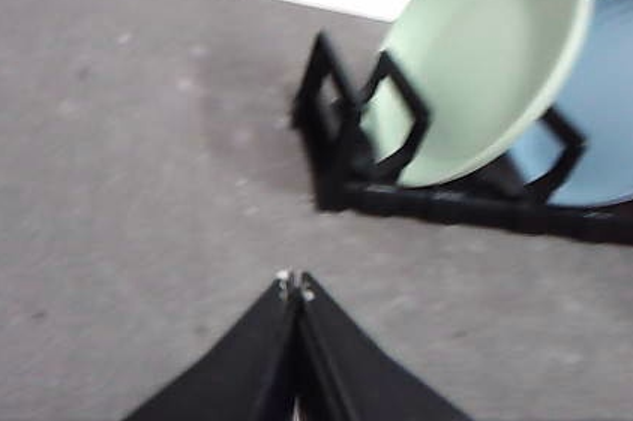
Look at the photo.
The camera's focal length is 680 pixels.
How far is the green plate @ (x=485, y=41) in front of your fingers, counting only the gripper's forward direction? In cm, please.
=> 36.8 cm
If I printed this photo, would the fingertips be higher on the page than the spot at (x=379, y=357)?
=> yep
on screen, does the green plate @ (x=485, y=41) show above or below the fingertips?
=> above
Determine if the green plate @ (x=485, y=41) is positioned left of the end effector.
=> nope
